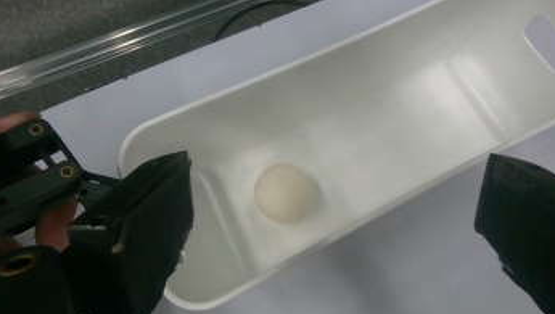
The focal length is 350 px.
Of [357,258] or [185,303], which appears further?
[357,258]

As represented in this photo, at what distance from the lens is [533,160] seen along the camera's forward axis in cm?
26.0

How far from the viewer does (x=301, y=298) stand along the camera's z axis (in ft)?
0.796

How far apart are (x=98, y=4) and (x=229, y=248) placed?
4.114ft

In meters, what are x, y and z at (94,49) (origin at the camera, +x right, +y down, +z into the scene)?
(-0.574, -0.339, 1.126)

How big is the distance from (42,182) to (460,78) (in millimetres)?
293

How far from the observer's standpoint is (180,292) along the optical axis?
0.541 ft

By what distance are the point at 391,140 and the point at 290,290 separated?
0.136 meters

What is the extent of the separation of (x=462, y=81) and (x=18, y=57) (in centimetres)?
134.8

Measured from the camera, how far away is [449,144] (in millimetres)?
266

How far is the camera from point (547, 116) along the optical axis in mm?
236

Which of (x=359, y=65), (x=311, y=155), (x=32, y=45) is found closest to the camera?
(x=359, y=65)

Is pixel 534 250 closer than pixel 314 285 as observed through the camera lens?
Yes

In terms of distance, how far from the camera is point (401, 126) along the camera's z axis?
27.4cm

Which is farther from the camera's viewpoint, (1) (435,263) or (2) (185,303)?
(1) (435,263)

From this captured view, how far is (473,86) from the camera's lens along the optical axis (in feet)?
0.914

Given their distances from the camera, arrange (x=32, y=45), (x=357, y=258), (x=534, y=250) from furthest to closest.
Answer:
(x=32, y=45) → (x=357, y=258) → (x=534, y=250)

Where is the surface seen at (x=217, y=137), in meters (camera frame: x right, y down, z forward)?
(-0.038, -0.013, 0.230)

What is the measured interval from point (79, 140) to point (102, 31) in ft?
3.438

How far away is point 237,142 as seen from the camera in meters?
0.249

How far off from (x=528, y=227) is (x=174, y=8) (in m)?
1.260

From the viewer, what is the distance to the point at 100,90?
0.305 metres

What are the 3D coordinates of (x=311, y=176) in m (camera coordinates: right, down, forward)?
(0.026, 0.015, 0.266)
